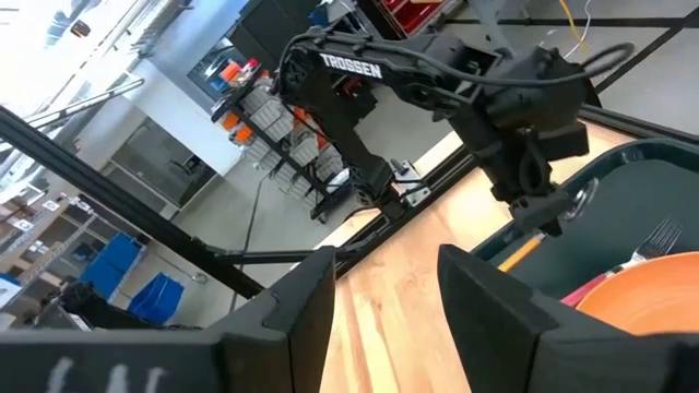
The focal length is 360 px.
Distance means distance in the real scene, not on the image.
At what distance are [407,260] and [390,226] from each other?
10.7 centimetres

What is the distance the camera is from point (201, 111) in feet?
17.625

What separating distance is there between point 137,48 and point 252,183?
2.481 metres

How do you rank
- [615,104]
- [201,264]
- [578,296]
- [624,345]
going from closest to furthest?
[624,345], [578,296], [201,264], [615,104]

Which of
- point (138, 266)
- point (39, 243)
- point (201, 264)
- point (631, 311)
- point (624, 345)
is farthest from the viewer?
point (138, 266)

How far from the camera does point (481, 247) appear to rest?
0.560 meters

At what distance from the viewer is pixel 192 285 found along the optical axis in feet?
14.040

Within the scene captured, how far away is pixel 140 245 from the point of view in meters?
3.928

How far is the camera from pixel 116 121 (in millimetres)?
5081

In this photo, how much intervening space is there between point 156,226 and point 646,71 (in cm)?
232.1

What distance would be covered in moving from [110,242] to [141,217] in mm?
3672

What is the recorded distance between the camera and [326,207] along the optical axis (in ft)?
10.179

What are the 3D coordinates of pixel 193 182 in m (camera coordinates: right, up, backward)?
(-2.477, 0.257, -5.568)

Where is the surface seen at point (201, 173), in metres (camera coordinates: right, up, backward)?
(-2.371, 0.415, -5.604)

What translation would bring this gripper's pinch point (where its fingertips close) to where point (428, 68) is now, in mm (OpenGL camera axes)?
(71, 155, -258)

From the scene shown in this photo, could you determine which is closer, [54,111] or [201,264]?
[201,264]

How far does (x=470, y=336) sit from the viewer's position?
0.272 feet

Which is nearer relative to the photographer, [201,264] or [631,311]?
[631,311]

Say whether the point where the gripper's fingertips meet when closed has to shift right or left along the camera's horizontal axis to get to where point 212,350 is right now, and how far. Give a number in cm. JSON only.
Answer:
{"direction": "left", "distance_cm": 2.4}

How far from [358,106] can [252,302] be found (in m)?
4.507

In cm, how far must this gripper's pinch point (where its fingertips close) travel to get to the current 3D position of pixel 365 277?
65.9

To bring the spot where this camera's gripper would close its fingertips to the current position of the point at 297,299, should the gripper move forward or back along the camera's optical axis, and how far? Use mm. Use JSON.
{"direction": "back", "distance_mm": 39}

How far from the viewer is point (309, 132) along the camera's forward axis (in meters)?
3.125

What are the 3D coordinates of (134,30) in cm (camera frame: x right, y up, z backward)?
(-296.6, 232.6, -481.1)

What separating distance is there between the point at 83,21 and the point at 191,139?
6.250 feet

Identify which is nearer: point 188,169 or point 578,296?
point 578,296

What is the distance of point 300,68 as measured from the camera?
0.498m
